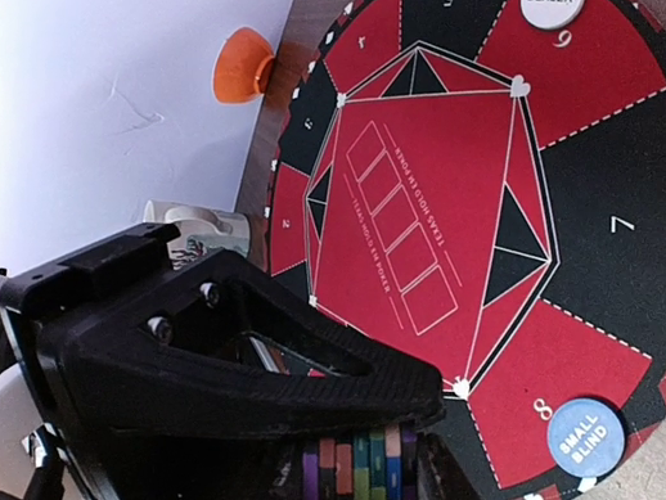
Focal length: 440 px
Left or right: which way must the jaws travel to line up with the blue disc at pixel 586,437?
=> Right.
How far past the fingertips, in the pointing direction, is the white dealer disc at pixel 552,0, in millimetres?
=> 206 millimetres.
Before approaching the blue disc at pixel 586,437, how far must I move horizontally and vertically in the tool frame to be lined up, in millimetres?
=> Right by 126 millimetres, then down by 101 millimetres.
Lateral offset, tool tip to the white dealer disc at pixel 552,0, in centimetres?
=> Right by 12 centimetres.
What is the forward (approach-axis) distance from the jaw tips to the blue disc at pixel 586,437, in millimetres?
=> 70 millimetres.
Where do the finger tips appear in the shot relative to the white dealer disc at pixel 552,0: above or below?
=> Below.
